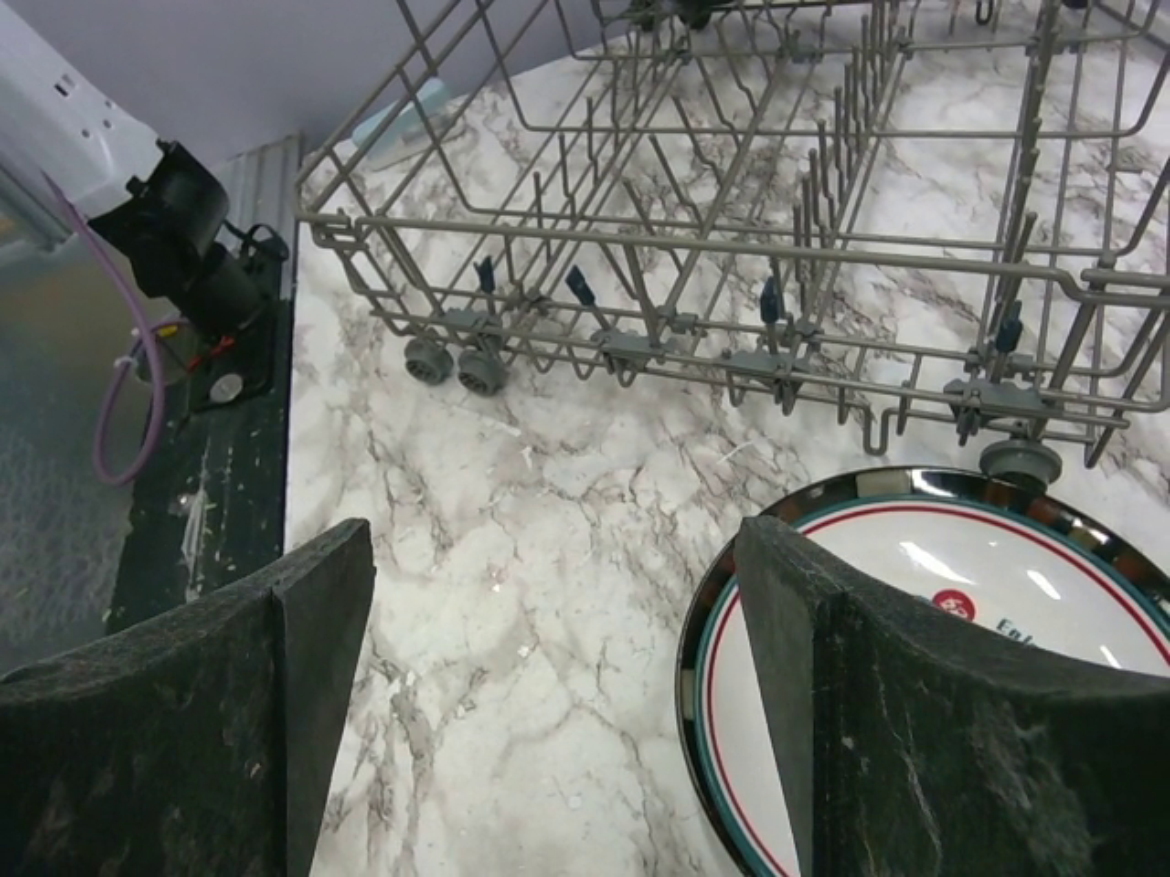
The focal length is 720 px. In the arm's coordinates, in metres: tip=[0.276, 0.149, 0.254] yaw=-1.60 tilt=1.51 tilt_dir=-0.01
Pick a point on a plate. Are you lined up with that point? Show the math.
Plate: pixel (1006, 558)
Spot straight below the gripper: (678, 752)
Gap right in the image ≈ 0.158 m
Gap up in the image ≈ 0.075 m
Image right, in the arm's axes = (cos(yaw), sin(yaw)) = (cos(-1.60), sin(-1.60)) = (-0.029, -1.000)
Image up, in the arm's axes = (-sin(yaw), cos(yaw)) = (1.000, -0.029)
Move = gap right × image right + gap up × image up = 0.158 × (-0.029, -1.000) + 0.075 × (1.000, -0.029) = (0.070, -0.160) m
Goal = tip + move = (0.276, 0.149) + (0.070, -0.160) = (0.346, -0.011) m
Length of the move = √(0.070² + (-0.160)²) = 0.175 m
Lined up (within 0.02 m)? 0.175 ≥ 0.02, so no
